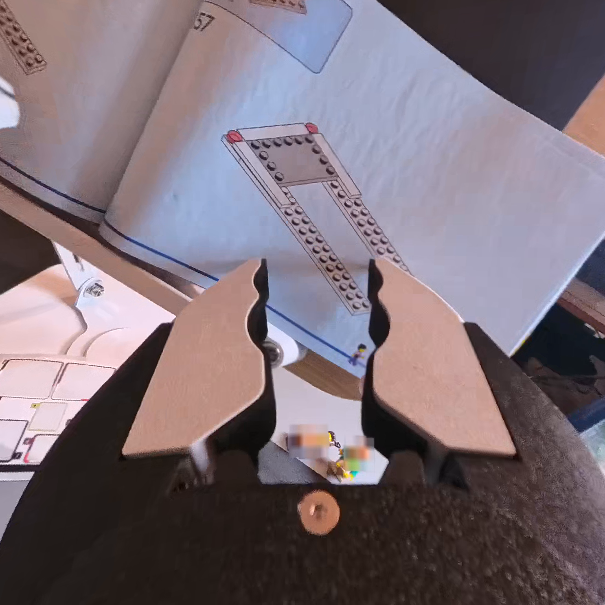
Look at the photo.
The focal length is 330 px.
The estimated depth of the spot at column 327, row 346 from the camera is 146mm.
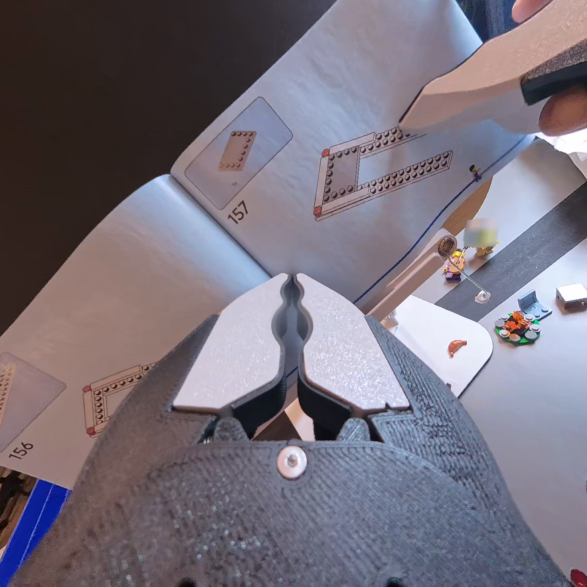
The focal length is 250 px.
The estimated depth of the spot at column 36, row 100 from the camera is 105mm.
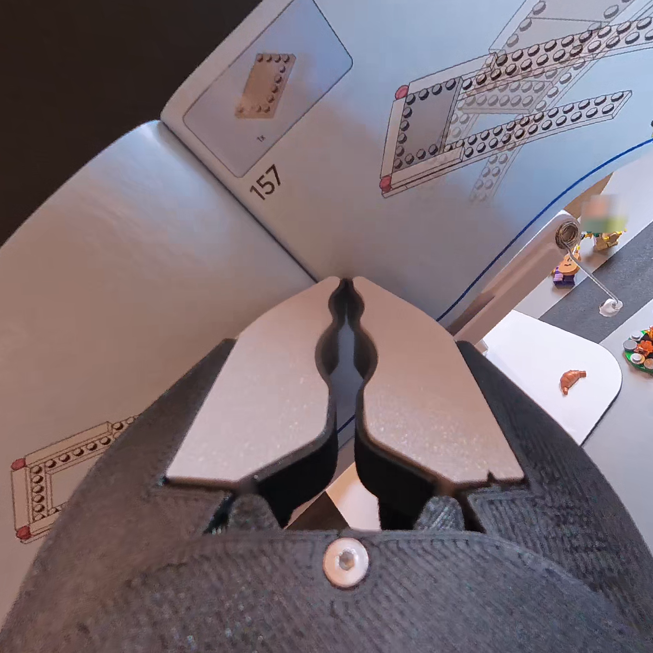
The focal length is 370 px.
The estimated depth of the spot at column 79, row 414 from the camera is 136mm.
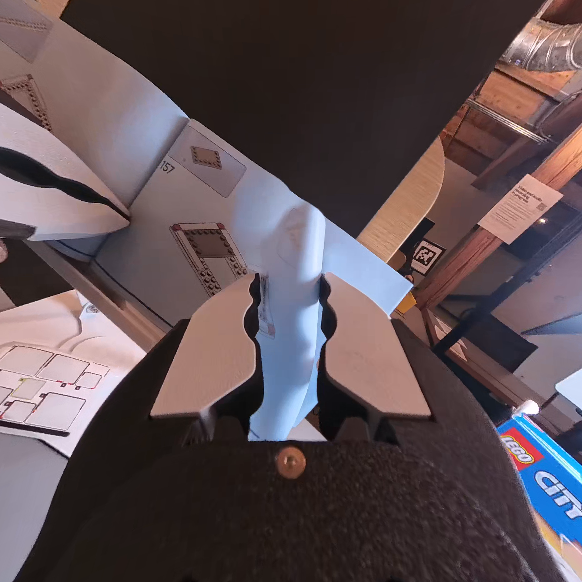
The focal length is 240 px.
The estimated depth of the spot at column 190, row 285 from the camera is 162mm.
